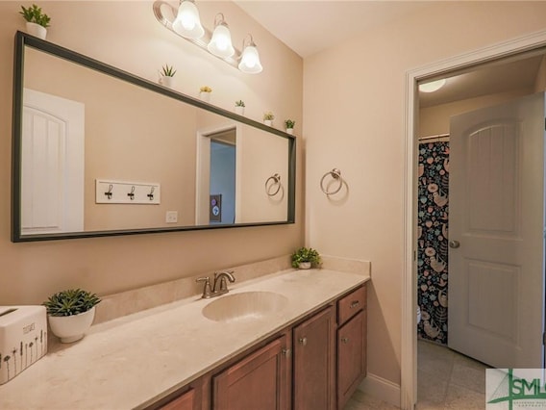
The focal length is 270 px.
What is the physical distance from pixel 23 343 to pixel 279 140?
1.64m

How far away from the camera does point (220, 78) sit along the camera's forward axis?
1571 millimetres

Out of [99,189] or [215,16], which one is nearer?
[99,189]

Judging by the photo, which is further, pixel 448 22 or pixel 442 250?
pixel 442 250

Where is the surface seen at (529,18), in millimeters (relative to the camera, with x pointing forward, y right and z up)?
(1344, 1301, 945)

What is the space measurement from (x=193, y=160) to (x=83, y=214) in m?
0.55

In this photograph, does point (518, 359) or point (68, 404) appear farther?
point (518, 359)

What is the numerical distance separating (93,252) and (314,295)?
1.03 m

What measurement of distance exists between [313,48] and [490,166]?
169cm

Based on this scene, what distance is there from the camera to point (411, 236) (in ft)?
5.49

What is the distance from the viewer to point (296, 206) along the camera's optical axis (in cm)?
212

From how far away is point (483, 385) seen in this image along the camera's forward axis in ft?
6.29

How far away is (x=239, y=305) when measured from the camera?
4.79 ft

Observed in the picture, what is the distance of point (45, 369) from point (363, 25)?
2.37 meters

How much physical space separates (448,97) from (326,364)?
2.82m

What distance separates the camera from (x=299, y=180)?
7.08ft

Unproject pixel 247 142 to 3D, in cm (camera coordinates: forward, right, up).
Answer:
(171, -16, 40)

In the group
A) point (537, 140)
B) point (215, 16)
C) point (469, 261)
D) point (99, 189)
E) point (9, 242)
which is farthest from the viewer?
point (469, 261)

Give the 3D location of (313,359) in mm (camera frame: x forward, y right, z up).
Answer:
(1284, 196, -738)

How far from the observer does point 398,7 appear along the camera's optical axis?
1.66 meters

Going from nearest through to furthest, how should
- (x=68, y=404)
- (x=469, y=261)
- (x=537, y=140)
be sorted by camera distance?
(x=68, y=404) → (x=537, y=140) → (x=469, y=261)

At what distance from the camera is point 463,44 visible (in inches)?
60.2

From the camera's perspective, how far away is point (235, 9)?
1654 millimetres
